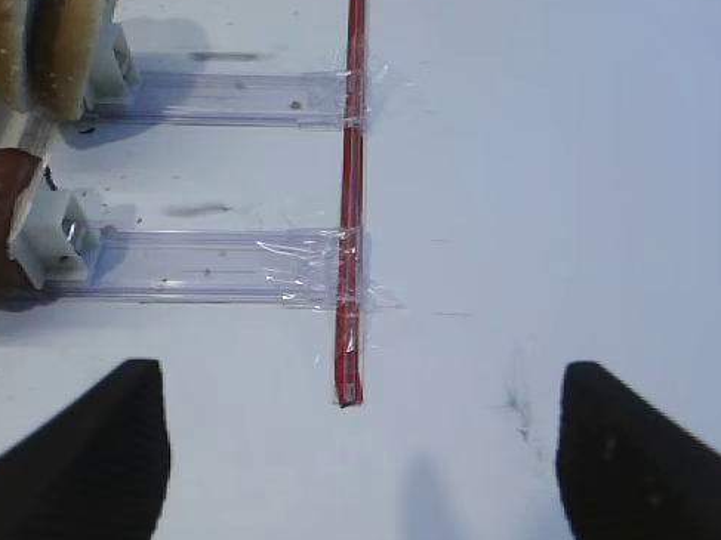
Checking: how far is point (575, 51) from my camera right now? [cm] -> 42.0 cm
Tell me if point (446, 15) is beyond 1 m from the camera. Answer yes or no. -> no
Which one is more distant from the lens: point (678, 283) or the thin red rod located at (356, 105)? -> the thin red rod located at (356, 105)
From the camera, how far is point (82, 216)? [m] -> 0.316 m
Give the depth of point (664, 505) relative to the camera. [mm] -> 85 mm
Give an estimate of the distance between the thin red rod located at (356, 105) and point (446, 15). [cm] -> 9.6 cm
